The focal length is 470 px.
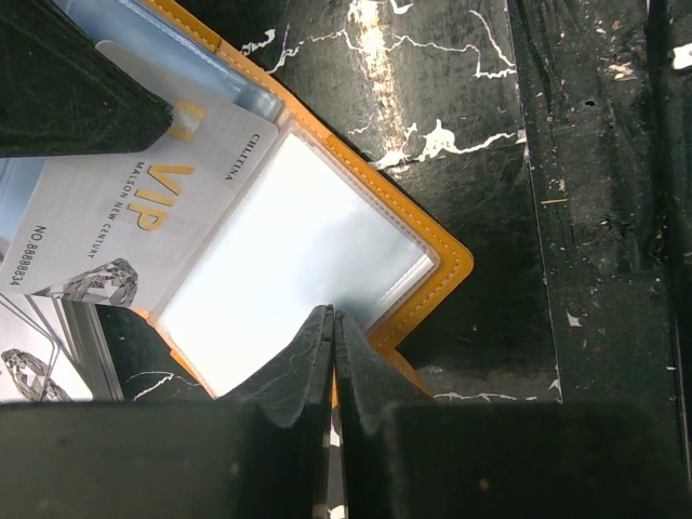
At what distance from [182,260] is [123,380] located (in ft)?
0.24

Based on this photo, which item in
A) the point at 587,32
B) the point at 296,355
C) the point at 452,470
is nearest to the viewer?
the point at 452,470

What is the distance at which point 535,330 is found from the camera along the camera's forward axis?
5.47 inches

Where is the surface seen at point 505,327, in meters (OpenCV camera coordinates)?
(0.048, 0.020, 0.142)

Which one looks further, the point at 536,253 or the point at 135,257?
the point at 135,257

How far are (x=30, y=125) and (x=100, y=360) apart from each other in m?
0.12

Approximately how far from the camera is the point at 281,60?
142 mm

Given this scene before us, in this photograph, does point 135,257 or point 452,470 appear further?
point 135,257

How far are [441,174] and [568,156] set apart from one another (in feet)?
0.12

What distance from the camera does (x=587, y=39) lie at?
4.82 inches

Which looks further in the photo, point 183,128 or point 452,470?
point 183,128

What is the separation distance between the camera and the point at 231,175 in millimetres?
147

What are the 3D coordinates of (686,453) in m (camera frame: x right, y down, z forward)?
(0.105, 0.060, 0.143)

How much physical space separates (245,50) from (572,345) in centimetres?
13.8

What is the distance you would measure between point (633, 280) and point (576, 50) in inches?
2.64

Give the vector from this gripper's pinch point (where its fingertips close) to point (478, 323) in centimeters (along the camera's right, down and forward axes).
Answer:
(4.5, 0.1, -0.5)

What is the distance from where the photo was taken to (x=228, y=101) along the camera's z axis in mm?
134

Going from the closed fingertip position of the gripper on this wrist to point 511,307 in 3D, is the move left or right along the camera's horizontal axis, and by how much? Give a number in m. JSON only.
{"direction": "right", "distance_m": 0.054}

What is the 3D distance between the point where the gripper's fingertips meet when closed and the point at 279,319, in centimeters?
2.0

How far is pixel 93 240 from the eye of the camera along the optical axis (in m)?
0.15

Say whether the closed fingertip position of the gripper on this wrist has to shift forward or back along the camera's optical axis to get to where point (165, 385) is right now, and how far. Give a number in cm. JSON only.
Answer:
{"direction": "forward", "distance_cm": 4.2}

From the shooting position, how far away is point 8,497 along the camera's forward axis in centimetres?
2.9

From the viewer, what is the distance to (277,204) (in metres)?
0.15

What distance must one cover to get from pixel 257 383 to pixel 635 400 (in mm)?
125

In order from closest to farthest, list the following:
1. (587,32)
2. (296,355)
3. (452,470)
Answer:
(452,470) → (296,355) → (587,32)

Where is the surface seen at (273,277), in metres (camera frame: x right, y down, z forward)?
(-0.024, 0.006, 0.154)

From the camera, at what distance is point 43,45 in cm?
9.9
